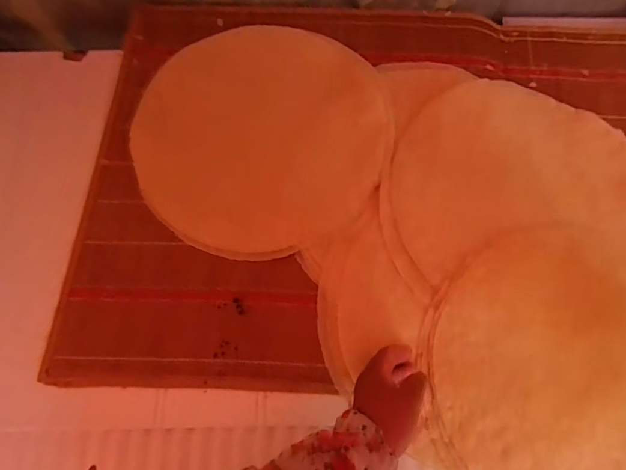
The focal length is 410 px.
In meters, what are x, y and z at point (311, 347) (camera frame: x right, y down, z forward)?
(-0.002, 0.138, 0.508)

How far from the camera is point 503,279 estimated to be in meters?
0.514

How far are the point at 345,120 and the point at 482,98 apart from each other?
20.0 centimetres

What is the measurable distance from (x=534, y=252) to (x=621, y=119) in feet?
0.929

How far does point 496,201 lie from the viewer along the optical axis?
55.0 centimetres

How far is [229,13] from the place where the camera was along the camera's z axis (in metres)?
0.689

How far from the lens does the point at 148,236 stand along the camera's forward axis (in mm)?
558

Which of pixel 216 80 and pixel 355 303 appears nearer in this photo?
pixel 355 303

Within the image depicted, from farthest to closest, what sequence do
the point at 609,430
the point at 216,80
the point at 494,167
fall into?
the point at 216,80
the point at 494,167
the point at 609,430

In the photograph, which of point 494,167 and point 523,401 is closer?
point 523,401

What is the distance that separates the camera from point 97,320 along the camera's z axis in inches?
20.83

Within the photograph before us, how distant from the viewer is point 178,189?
1.908ft

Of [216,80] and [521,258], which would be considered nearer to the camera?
[521,258]

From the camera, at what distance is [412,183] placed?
1.836ft

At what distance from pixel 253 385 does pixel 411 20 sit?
0.609 meters

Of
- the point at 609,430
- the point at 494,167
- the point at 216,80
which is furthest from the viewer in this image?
the point at 216,80

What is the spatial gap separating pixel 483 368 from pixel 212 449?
333 millimetres

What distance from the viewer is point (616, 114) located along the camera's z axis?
0.623 meters

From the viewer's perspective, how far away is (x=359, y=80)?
2.002ft

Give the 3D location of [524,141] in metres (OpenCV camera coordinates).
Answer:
(0.302, -0.133, 0.587)

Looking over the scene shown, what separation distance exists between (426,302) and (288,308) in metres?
0.173

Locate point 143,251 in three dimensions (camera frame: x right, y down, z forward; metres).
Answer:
(-0.226, 0.022, 0.549)

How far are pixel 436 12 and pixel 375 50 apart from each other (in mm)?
134
